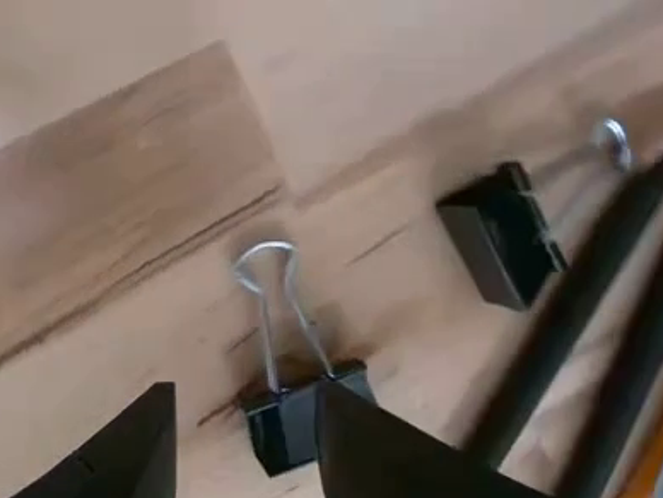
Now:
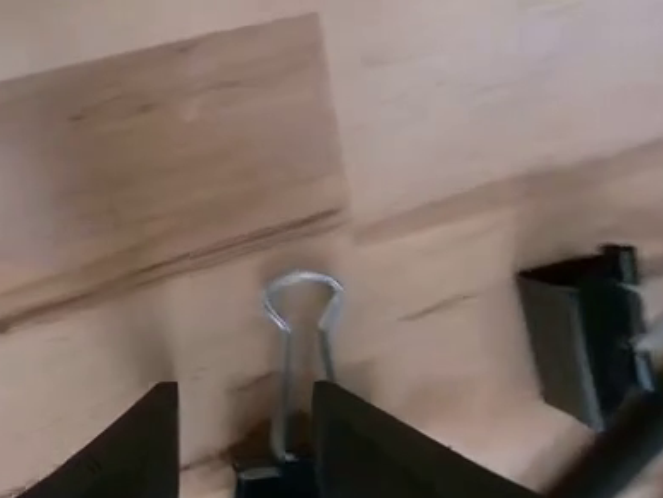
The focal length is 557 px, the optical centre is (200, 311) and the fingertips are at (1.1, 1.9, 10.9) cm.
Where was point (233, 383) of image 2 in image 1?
[227, 344]
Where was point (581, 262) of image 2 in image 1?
[485, 182]
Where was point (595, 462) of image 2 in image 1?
[539, 338]
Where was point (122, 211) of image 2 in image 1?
[113, 227]
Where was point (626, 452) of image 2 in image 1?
[561, 327]
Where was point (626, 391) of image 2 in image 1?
[546, 276]
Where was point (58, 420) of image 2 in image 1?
[97, 402]
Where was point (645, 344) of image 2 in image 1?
[550, 237]
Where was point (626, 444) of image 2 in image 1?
[559, 320]
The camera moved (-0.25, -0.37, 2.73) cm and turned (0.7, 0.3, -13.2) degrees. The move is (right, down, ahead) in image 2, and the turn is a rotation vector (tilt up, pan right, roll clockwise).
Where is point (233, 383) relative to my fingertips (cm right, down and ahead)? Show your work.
Same point in image 1: (227, 344)
Lens distortion: small
With the camera's turn undone = (227, 344) rotated by (-0.7, -0.3, 13.2) degrees = (215, 356)
Parallax in y = 356 − 383 = -27 px
Pixels from centre = 356 − 311 = 45 px
Depth = (focal length × move down − pixels from centre × move ahead) ÷ parallax = (557 × (-0.37) − 45 × 2.73) ÷ (-27) = (-206.09 − 122.85) ÷ (-27) = -328.94 ÷ (-27) = 12.2 cm
Right of the camera = (x − centre x) × depth ÷ focal length = (233 − 200) × 12.2 ÷ 557 = 0.7 cm
Down from the camera = (y − centre y) × depth ÷ focal length = (383 − 311) × 12.2 ÷ 557 = 1.6 cm
Offset = (right, down, depth) − fingertips = (0.7, 1.6, 12.2) − (1.1, 1.9, 10.9) = (-0.4, -0.3, 1.3) cm
Is that point where the fingertips would close? maybe
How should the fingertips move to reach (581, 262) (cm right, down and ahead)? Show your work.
Same point in image 1: (485, 182)
Lens distortion: small
With the camera's turn undone = (485, 182) rotated by (-0.7, -0.3, 13.2) degrees = (502, 257)
Parallax in x = 502 − 581 = -79 px
Pixels from centre = 502 − 200 = 302 px
Depth = (focal length × move right − pixels from centre × move ahead) ÷ parallax = (557 × (-0.25) − 302 × 2.73) ÷ (-79) = (-139.25 − 824.46) ÷ (-79) = -963.71 ÷ (-79) = 12.2 cm
Right of the camera ≈ 8.5 cm
Down from the camera ≈ -1.1 cm
Offset = (right, down, depth) − fingertips = (8.5, -1.1, 12.2) − (1.1, 1.9, 10.9) = (7.4, -3.0, 1.3) cm
Is that point where the fingertips would close? no
